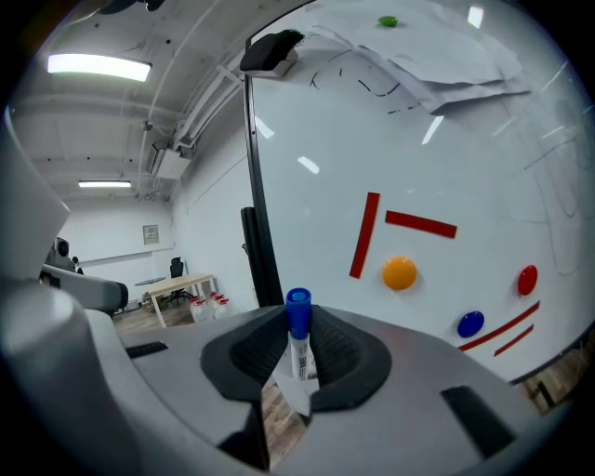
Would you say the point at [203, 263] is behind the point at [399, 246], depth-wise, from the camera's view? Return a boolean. True
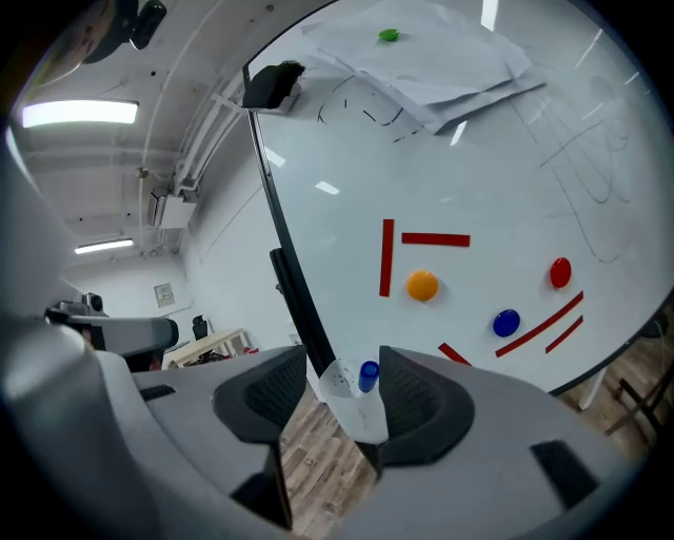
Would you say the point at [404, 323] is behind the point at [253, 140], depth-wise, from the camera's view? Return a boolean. False
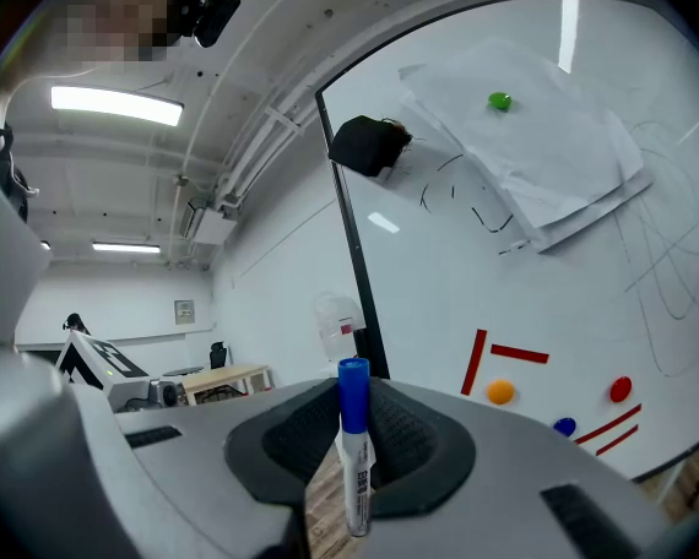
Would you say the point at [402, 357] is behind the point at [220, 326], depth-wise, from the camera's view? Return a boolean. False
